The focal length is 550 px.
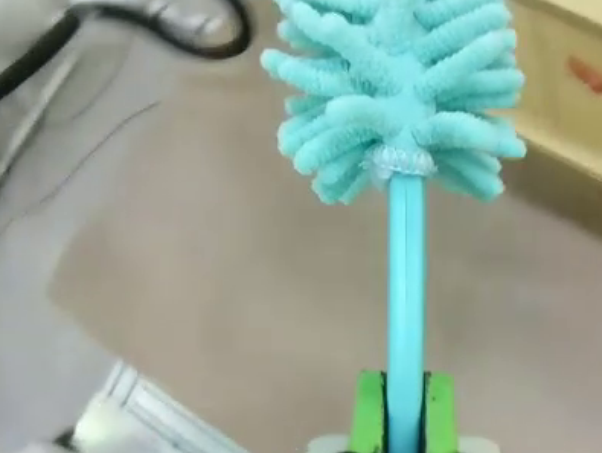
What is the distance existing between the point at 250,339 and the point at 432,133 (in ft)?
1.773

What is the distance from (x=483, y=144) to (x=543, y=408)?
50.7 cm

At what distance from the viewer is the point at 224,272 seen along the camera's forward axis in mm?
669

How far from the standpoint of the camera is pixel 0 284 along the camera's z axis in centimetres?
188.6

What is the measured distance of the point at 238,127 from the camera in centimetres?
72.9

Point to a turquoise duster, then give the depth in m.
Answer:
[390, 95], 0.127 m

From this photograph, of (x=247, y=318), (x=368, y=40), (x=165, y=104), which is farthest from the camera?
(x=165, y=104)

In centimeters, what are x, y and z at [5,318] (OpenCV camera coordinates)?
(-111.1, 32.7, 183.6)

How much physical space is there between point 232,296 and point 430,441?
0.558 meters

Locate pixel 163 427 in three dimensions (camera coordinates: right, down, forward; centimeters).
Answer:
(-21.1, 29.7, 77.1)

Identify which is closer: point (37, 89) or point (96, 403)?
point (96, 403)

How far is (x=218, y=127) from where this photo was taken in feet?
2.417

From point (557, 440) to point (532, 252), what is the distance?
8.45 inches

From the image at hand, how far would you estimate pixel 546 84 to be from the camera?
18.64 inches

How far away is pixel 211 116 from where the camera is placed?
0.745 metres

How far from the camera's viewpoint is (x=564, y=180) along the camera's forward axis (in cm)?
60.2

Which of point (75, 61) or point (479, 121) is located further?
point (75, 61)

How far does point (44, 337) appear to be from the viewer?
1775 mm
